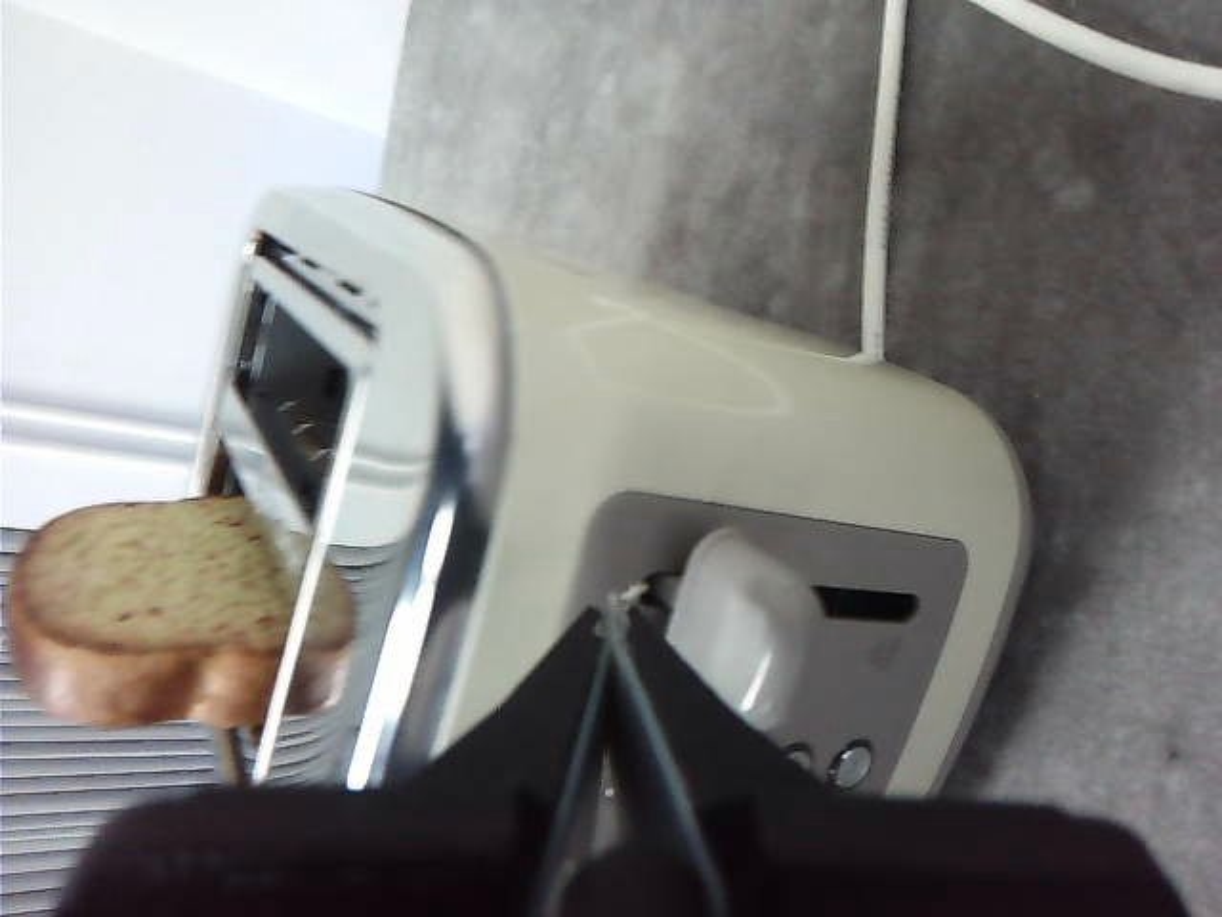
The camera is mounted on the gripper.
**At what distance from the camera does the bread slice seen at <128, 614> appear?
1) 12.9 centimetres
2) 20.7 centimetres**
2

